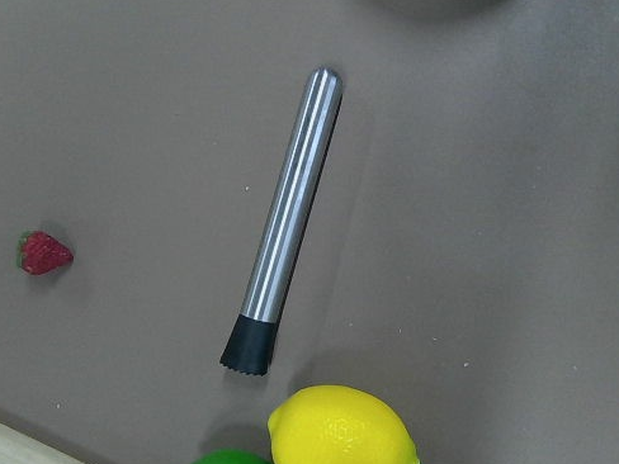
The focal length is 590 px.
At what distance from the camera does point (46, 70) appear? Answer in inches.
18.7 in
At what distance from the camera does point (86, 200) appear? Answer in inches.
17.8 in
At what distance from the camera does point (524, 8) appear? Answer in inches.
14.8 in
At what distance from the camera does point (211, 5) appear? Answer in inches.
17.3 in
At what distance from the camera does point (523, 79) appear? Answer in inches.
14.6 in
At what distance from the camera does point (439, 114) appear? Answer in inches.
15.1 in
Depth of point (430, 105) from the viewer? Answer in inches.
15.2 in
